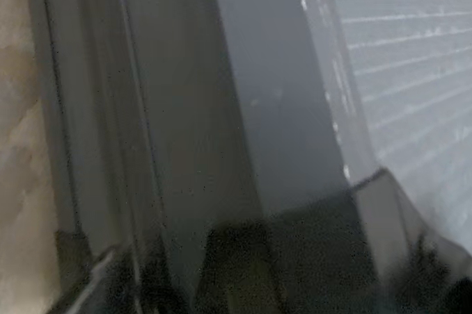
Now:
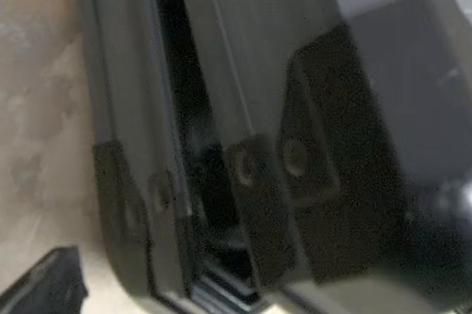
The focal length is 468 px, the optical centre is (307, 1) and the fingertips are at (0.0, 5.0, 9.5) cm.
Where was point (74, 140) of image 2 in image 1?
[35, 221]
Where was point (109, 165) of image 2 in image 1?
[73, 254]
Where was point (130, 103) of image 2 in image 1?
[93, 185]
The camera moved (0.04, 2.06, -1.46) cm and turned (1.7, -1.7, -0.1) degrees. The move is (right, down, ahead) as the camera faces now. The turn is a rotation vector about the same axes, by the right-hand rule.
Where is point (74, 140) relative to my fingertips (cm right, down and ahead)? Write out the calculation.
In image 1: (35, 221)
Lens distortion: small
Corrected for the turn = (35, 221) rotated by (-1.7, 1.7, 0.1) degrees = (49, 234)
Disparity in y = 234 - 140 = 94 px
Pixels from centre = 234 - 1 = 233 px
Depth = (focal length × move down - pixels from centre × move ahead) / disparity = (468 × 2.06 - 233 × (-1.46)) / 94 = (964.08 - (-340.18)) / 94 = 1304.26 / 94 = 13.9 cm
Right of the camera ≈ -7.0 cm
Down from the camera ≈ 3.9 cm
Offset = (right, down, depth) - fingertips = (-7.0, 3.9, 13.9) - (0.0, 5.0, 9.5) = (-7.0, -1.1, 4.4) cm
Would the fingertips close on that exact spot? no
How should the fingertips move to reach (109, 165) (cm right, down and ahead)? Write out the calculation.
In image 1: (73, 254)
Lens distortion: small
Corrected for the turn = (73, 254) rotated by (-1.7, 1.7, 0.1) degrees = (86, 268)
Disparity in y = 268 - 165 = 103 px
Pixels from centre = 268 - 1 = 267 px
Depth = (focal length × move down - pixels from centre × move ahead) / disparity = (468 × 2.06 - 267 × (-1.46)) / 103 = (964.08 - (-389.82)) / 103 = 1353.9 / 103 = 13.1 cm
Right of the camera ≈ -5.5 cm
Down from the camera ≈ 4.3 cm
Offset = (right, down, depth) - fingertips = (-5.5, 4.3, 13.1) - (0.0, 5.0, 9.5) = (-5.5, -0.7, 3.6) cm
Would the fingertips close on that exact spot? no
